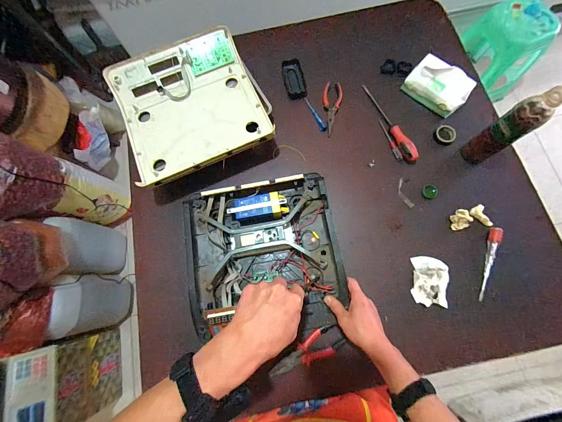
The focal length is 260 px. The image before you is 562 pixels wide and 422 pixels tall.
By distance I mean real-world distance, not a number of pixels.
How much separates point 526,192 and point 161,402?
0.817 m

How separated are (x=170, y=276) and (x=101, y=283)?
716 mm

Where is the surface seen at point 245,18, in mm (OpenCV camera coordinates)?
(-153, -836, 1106)

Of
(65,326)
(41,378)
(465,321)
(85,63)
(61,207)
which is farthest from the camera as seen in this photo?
(85,63)

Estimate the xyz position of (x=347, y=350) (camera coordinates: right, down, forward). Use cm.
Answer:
(13.8, 29.0, 53.0)

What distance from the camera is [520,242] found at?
57.1 cm

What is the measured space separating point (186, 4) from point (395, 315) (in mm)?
1333

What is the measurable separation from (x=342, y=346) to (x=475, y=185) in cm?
49.1

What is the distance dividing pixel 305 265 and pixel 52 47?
1.859 meters

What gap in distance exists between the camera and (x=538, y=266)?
1.857 ft

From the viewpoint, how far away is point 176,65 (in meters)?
0.673

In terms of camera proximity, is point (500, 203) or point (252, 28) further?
point (252, 28)

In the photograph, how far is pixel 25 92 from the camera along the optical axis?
3.543ft

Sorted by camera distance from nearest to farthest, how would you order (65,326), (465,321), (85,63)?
(465,321) → (65,326) → (85,63)

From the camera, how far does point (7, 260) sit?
0.771 metres

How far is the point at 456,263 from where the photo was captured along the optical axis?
1.877 ft

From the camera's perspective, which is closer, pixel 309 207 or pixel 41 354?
pixel 309 207

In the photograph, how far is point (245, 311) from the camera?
0.325 m

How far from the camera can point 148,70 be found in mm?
673

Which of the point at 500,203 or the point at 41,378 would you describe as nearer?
the point at 500,203

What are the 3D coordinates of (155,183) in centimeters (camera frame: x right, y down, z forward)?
(-27.7, -6.1, 56.6)

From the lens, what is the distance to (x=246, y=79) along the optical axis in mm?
672

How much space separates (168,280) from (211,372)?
386 mm
